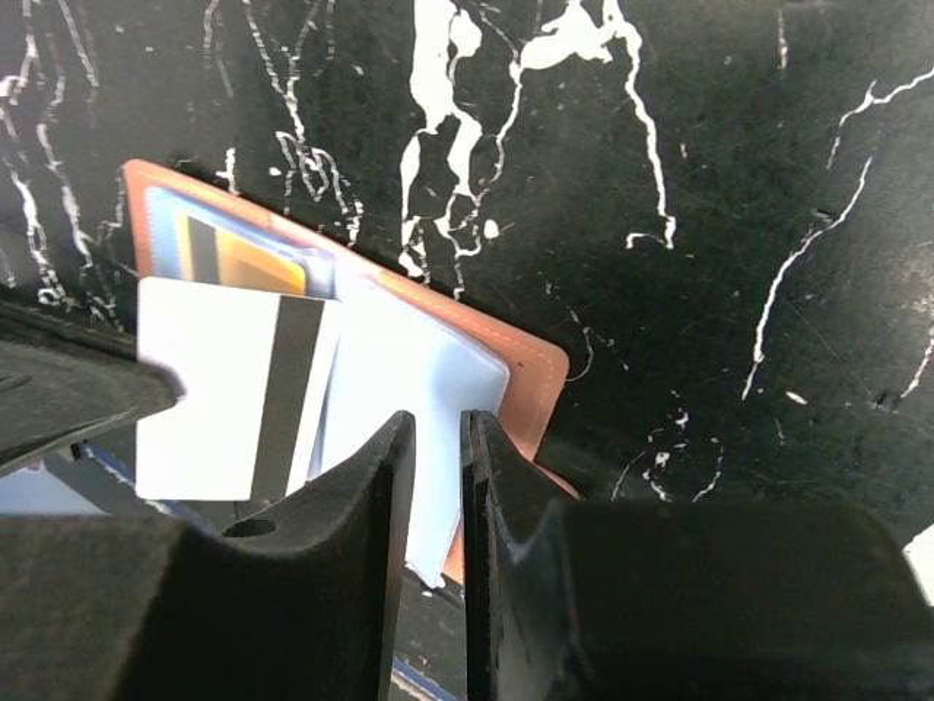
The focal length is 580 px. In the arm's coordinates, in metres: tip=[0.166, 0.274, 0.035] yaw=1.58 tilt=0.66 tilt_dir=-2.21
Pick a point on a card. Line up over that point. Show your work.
Card: pixel (248, 354)
Where the gripper would land: (469, 391)
Gap right in the picture ≈ -0.061 m
Gap up in the picture ≈ 0.006 m
Picture right, in the arm's axes = (cos(yaw), sin(yaw)) = (cos(1.58), sin(1.58)) = (-0.009, 1.000)
Picture up, in the arm's axes = (-sin(yaw), cos(yaw)) = (-1.000, -0.009)
Move = gap right × picture right + gap up × picture up = -0.061 × (-0.009, 1.000) + 0.006 × (-1.000, -0.009) = (-0.005, -0.061) m
Goal = tip + move = (0.166, 0.274) + (-0.005, -0.061) = (0.161, 0.213) m
Distance to move = √((-0.005)² + (-0.061)²) = 0.061 m
Lined up before the move (within 0.02 m)? 0.061 ≥ 0.02, so no
